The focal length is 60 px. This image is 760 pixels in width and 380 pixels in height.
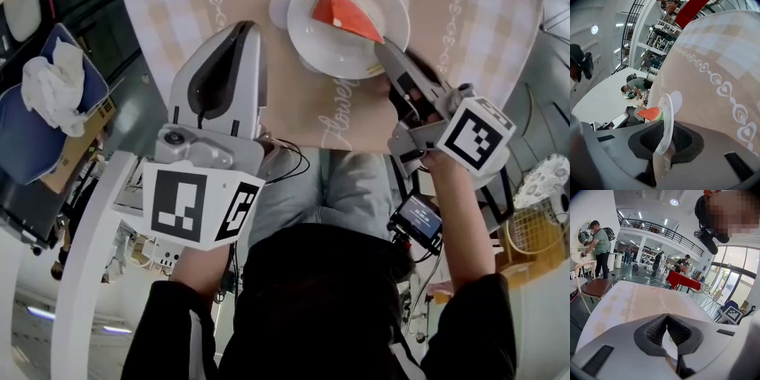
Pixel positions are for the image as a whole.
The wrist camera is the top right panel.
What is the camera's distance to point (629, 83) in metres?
1.636

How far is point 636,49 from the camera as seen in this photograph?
3.438 meters

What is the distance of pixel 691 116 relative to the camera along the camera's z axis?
0.081 metres

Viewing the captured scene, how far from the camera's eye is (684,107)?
10.0 centimetres

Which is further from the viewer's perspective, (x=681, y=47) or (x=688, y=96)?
(x=681, y=47)

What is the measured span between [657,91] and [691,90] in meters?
0.224

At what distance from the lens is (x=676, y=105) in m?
0.123

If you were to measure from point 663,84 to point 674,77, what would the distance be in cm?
8.9

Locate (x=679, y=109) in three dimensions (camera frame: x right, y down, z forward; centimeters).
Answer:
(3.0, 2.9, 10.9)

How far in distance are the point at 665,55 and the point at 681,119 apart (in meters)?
3.402

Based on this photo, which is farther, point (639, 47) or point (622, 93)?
point (639, 47)

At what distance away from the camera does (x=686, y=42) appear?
0.459 feet

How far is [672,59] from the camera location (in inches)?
8.60

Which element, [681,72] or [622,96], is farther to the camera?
[622,96]

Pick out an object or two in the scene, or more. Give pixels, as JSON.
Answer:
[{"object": "plate", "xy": [667, 107]}]

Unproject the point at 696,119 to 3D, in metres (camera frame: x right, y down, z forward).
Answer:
(0.046, 0.036, 0.071)

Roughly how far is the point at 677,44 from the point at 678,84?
0.229 metres

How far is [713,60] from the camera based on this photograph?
60 mm
